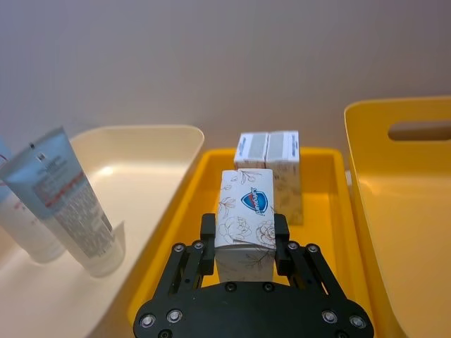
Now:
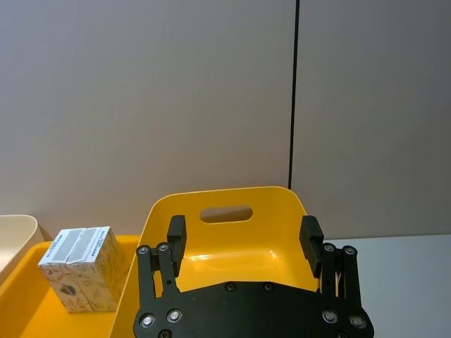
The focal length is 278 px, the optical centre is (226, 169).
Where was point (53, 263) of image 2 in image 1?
[250, 160]
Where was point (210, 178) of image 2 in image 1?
[412, 83]
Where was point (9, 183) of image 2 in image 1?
[178, 90]
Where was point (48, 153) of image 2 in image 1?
[226, 53]
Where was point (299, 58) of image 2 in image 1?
out of view
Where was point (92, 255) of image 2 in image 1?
[293, 155]
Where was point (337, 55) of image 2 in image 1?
out of view
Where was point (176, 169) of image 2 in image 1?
[371, 71]
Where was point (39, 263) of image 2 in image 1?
[235, 160]
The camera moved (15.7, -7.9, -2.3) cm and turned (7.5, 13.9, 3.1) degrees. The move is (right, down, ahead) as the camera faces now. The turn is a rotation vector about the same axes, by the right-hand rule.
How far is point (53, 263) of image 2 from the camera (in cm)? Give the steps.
Match in image 1: (250, 160)
Lens distortion: small
Without the rotation = (250, 160) rotated by (-7.5, -13.9, -3.1) degrees = (183, 197)
Shift in x = 183 − 53 = 130 px
Pixels from centre = 183 − 226 = -43 px
Depth = (focal length × move right − pixels from centre × move ahead) / shift = (278 × 15.7 − (-43) × (-2.3)) / 130 = (4364.6 − 98.9) / 130 = 4265.7 / 130 = 32.8 cm
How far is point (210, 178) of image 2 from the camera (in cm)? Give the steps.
Match in image 1: (412, 83)
Lens distortion: small
Without the rotation = (412, 83) rotated by (-7.5, -13.9, -3.1) degrees = (320, 122)
Shift in x = 320 − 210 = 110 px
Pixels from centre = 320 − 226 = 94 px
Depth = (focal length × move right − pixels from centre × move ahead) / shift = (278 × 15.7 − 94 × (-2.3)) / 110 = (4364.6 − (-216.2)) / 110 = 4580.8 / 110 = 41.6 cm
